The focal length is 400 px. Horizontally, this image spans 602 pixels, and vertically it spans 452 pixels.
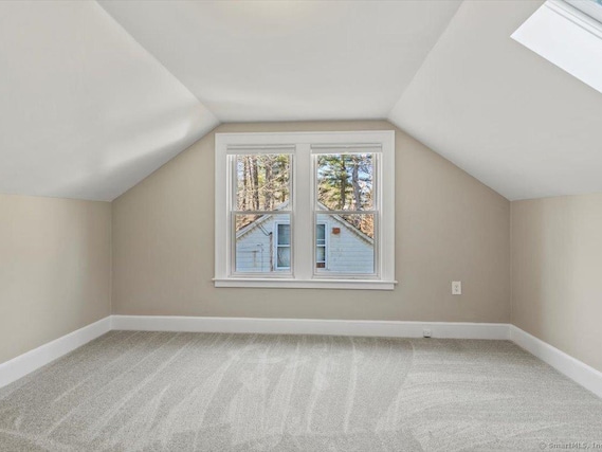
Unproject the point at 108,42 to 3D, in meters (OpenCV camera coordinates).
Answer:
(-0.96, -0.92, 1.98)

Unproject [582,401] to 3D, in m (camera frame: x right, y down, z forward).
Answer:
(1.73, 1.08, 2.48)

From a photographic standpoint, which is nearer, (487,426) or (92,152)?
(487,426)

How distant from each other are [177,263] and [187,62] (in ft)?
7.00

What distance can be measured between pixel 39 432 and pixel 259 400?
1178mm

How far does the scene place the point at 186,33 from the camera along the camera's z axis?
206 centimetres

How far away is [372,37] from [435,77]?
60 cm

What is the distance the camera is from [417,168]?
151 inches

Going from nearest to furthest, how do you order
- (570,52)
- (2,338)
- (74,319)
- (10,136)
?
(570,52), (10,136), (2,338), (74,319)

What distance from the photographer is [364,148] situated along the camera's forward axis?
12.7 feet

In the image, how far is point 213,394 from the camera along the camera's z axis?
8.30ft

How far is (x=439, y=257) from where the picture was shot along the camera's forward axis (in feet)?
12.5

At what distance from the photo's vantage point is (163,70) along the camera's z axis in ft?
8.22

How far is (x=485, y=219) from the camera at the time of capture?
377 cm

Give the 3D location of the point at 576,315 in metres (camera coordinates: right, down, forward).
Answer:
(1.92, 0.63, 2.81)

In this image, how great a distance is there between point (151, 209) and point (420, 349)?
2856 mm

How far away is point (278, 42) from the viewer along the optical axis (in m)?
2.18

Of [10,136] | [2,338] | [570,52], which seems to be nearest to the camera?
[570,52]

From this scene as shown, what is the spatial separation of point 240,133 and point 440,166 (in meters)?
1.96

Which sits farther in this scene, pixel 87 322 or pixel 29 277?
pixel 87 322

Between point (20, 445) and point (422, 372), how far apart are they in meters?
2.49

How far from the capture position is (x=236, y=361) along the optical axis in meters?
3.11

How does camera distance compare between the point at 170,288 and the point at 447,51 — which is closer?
the point at 447,51
